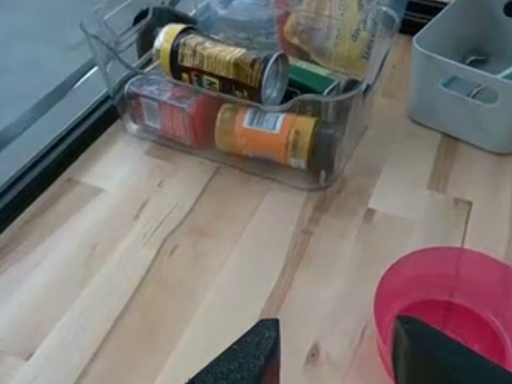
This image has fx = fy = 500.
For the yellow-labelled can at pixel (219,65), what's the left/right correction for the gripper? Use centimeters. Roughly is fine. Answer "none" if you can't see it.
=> Estimate: 7 centimeters left.
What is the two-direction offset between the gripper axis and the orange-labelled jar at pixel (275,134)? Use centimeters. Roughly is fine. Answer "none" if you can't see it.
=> Move 3 centimeters left and 0 centimeters up to align with the orange-labelled jar at pixel (275,134).
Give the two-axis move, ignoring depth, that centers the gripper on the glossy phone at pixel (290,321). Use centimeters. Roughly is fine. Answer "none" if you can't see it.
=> none
